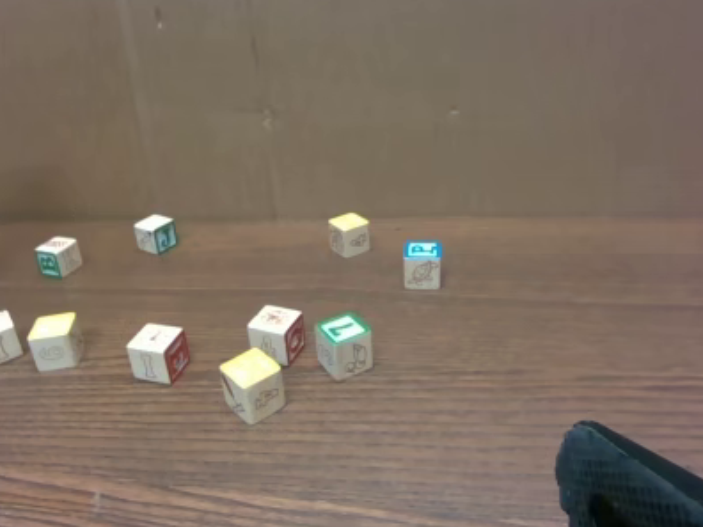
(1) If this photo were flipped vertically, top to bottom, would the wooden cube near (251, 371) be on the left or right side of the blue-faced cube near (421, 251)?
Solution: left
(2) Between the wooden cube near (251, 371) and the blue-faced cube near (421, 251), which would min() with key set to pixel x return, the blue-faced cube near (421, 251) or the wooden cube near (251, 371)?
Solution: the wooden cube
